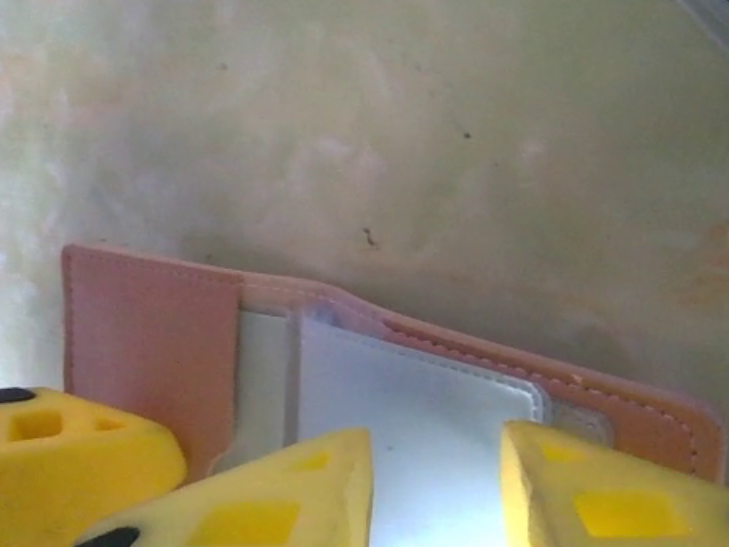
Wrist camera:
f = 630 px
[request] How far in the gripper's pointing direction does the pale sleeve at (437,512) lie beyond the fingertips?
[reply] Roughly 0.012 metres ahead of the tips.
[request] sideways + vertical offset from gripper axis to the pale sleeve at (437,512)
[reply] It's 0.001 metres right and 0.028 metres down in the gripper's frame.
